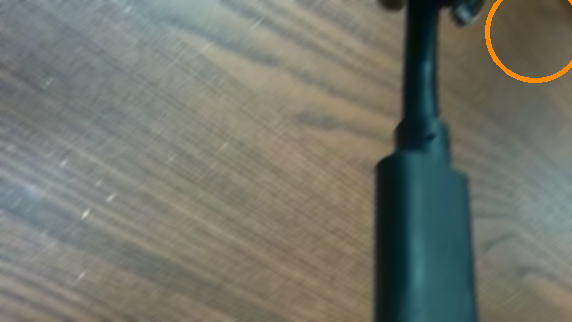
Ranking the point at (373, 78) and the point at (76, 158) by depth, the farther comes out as the point at (373, 78).
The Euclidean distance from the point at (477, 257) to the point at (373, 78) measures 0.12 meters.
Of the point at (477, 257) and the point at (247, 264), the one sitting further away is the point at (477, 257).
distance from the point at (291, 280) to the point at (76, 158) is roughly 0.10 meters
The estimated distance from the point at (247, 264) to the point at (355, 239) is 0.06 meters.
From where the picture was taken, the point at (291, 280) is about 0.29 meters away.
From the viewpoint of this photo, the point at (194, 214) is 0.27 meters away.
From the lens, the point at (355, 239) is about 0.31 meters away.
